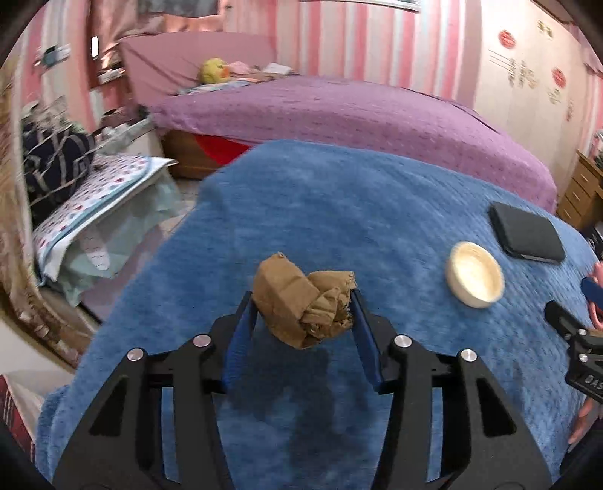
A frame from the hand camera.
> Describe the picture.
A black gripper holds a crumpled brown item above a surface covered with blue cloth, in a bedroom with a purple-covered bed and pink striped walls.
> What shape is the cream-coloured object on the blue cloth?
Round, like a short disc
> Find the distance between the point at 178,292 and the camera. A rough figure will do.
6 inches.
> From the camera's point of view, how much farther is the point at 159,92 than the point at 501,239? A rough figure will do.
32 inches.
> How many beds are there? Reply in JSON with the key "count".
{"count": 1}
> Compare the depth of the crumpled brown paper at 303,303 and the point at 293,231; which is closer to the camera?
The crumpled brown paper at 303,303.
